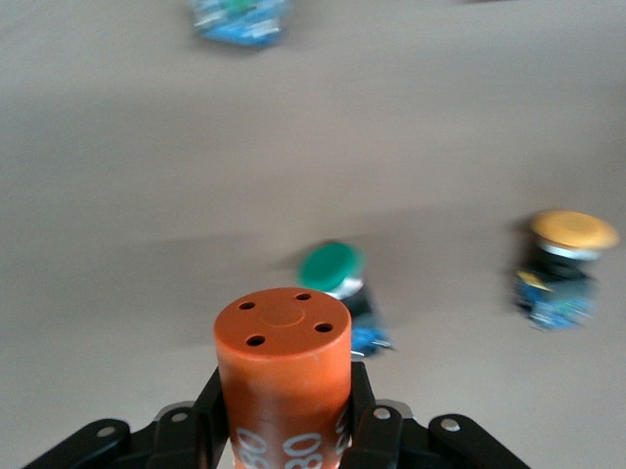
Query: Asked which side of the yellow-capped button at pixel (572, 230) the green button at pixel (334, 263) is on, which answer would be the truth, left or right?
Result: left
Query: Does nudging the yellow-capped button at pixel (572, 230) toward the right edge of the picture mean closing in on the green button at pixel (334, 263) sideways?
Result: no
